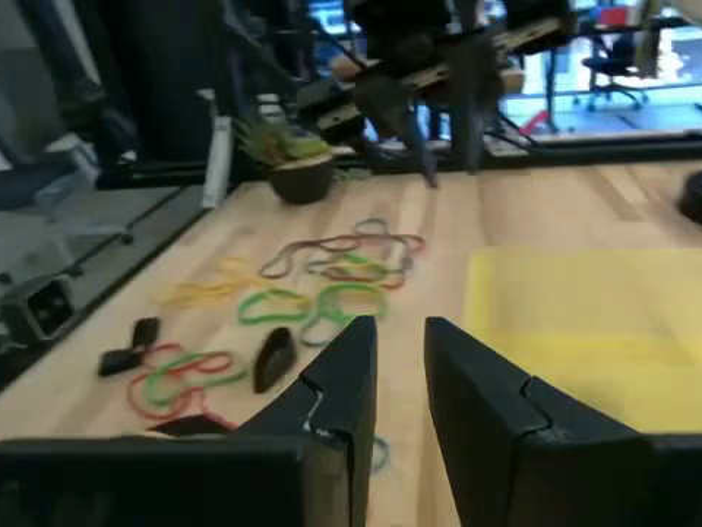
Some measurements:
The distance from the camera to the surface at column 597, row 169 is 65 centimeters.
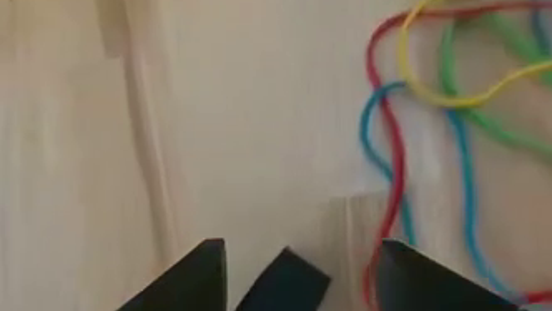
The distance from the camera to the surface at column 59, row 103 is 20 centimeters.
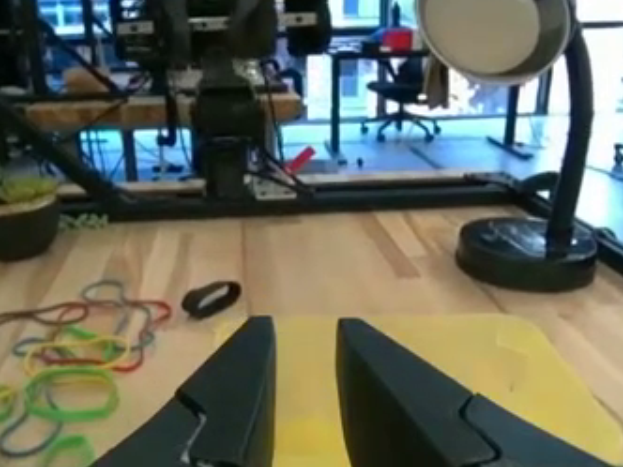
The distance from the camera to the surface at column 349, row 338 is 10 centimeters.
